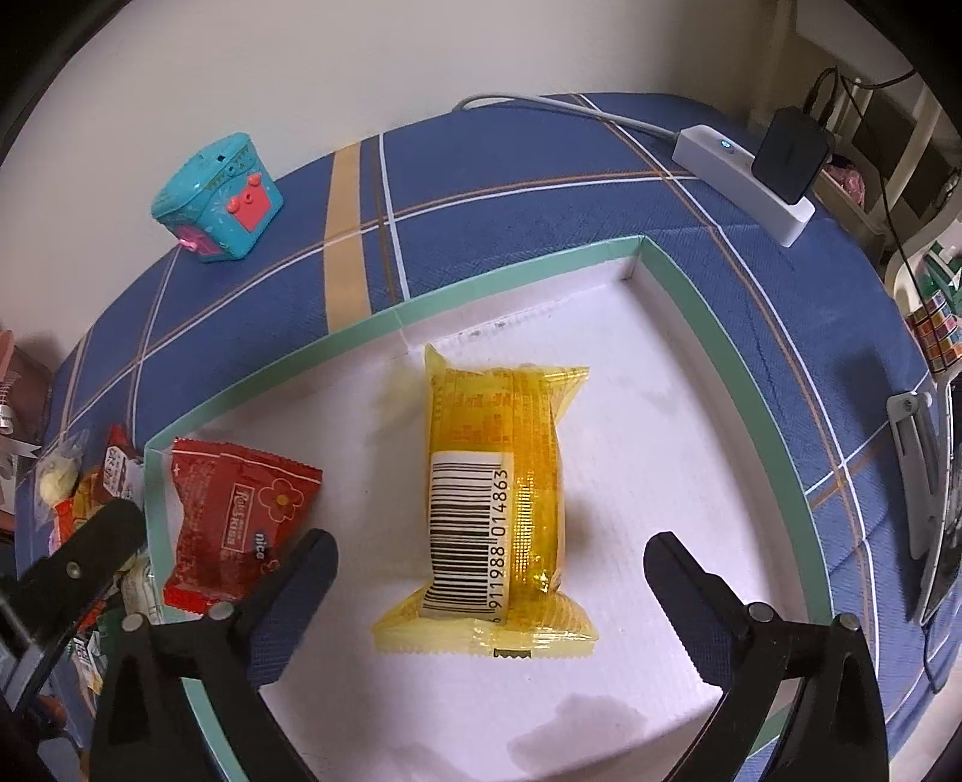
[request] Can you see the teal toy box? Write 1 for yes and 0 for no.
[reply] 1
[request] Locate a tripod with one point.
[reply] Not visible.
[request] From this photo, how wide is the barcode? No need to be exact.
[reply] 2 cm.
[request] Could you estimate how far the black adapter is from the camera? No need to be exact.
[reply] 16 cm.
